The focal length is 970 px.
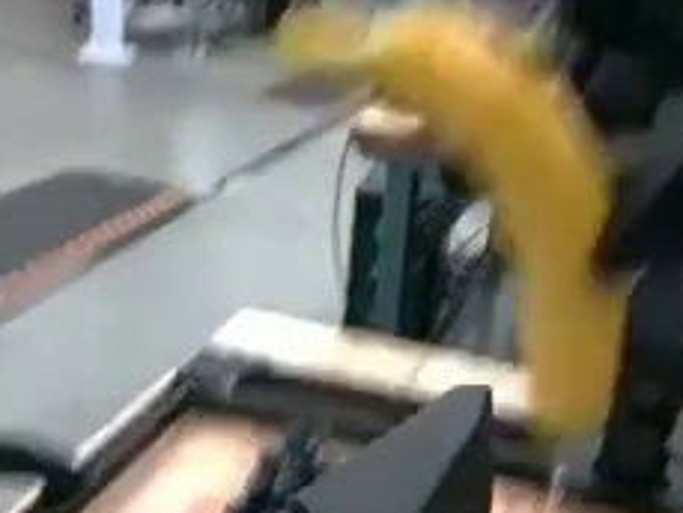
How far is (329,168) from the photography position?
164.09 inches

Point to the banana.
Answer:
(511, 198)

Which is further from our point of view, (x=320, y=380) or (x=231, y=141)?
(x=231, y=141)

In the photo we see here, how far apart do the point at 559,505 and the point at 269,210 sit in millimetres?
3004

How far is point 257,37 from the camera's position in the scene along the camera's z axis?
5.90 meters

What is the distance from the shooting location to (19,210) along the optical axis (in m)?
3.52

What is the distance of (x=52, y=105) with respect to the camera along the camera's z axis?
183.05 inches

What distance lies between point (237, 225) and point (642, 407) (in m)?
2.89

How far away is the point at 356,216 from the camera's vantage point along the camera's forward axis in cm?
232.3

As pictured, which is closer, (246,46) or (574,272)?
(574,272)

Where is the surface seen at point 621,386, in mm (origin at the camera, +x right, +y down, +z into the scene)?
(209, 98, 704)

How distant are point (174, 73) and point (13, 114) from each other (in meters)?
1.12

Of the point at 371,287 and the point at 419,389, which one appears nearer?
the point at 419,389

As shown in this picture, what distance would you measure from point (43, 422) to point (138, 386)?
233 mm

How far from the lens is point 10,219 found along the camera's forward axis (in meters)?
3.43

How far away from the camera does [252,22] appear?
5806 mm

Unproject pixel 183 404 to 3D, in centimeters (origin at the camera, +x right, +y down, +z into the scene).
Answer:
(-12.0, 11.9, 82.7)

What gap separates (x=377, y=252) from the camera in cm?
223.0
